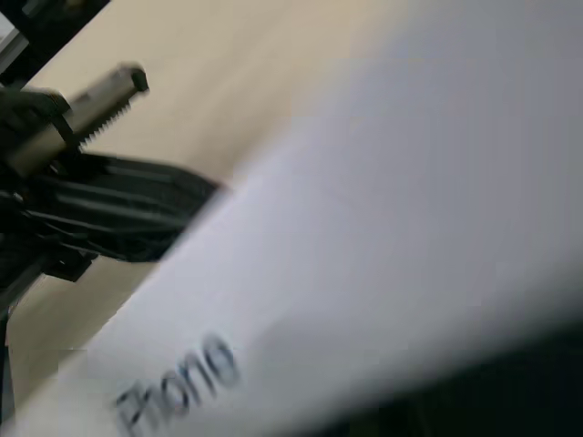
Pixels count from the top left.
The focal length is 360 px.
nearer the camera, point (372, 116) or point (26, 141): Point (372, 116).
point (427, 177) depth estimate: 0.072 meters.
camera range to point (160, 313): 0.093 meters.
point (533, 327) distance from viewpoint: 0.068 meters.
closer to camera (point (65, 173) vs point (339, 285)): Point (339, 285).
